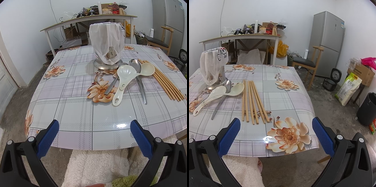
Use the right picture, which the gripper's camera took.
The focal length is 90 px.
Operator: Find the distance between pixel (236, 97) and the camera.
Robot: 28.7 centimetres.
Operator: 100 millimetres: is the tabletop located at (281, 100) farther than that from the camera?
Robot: Yes.
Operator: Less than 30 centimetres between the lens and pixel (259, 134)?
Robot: Yes.
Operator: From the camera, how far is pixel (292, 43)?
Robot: 201.3 centimetres.
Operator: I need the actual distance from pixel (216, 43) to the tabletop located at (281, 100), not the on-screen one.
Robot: 217.6 centimetres.
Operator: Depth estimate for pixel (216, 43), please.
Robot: 135.5 centimetres.
